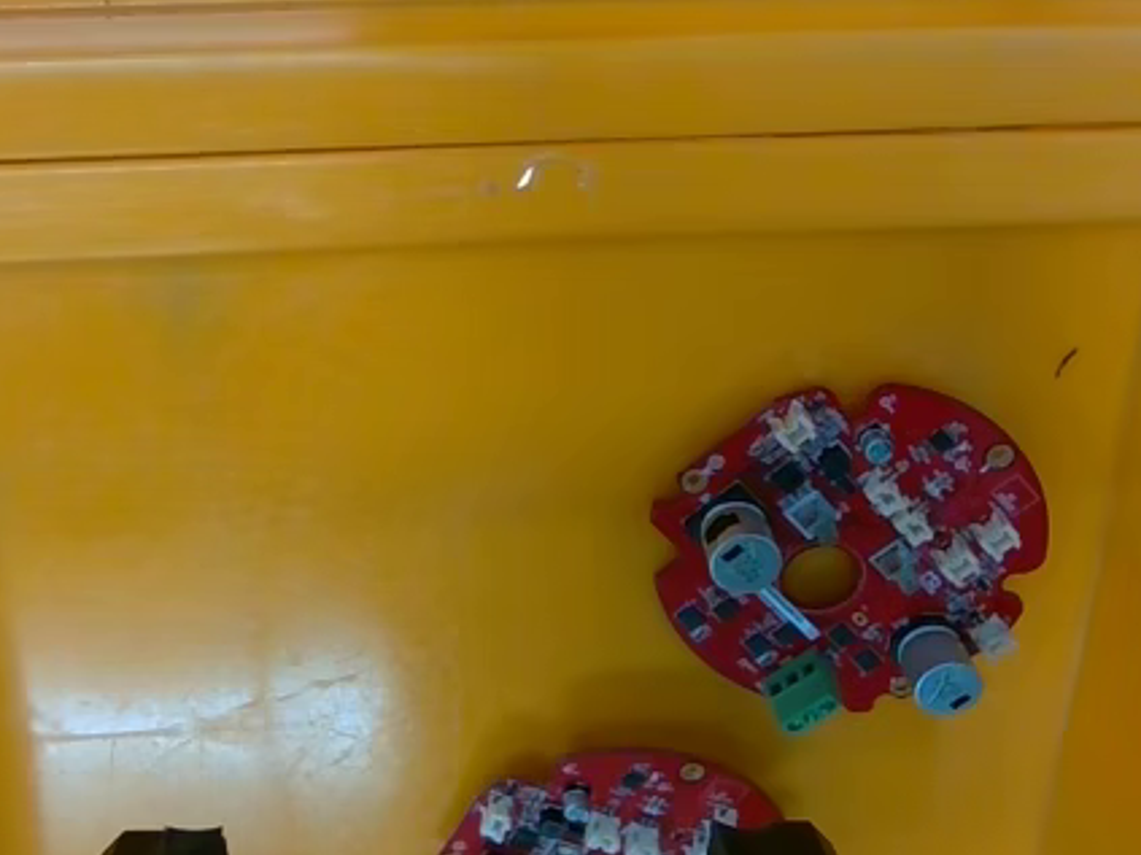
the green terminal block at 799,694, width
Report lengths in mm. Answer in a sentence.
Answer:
The green terminal block at 799,694 is roughly 17 millimeters across.
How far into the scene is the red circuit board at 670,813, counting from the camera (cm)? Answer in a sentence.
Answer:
Relative to the camera, the red circuit board at 670,813 sits at a depth of 26.8 centimeters.
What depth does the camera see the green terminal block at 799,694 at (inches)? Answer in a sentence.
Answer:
The depth of the green terminal block at 799,694 is 10.3 inches.
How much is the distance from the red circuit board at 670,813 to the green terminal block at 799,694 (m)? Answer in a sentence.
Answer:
In the real scene, the red circuit board at 670,813 and the green terminal block at 799,694 are separated by 0.045 meters, point to point.
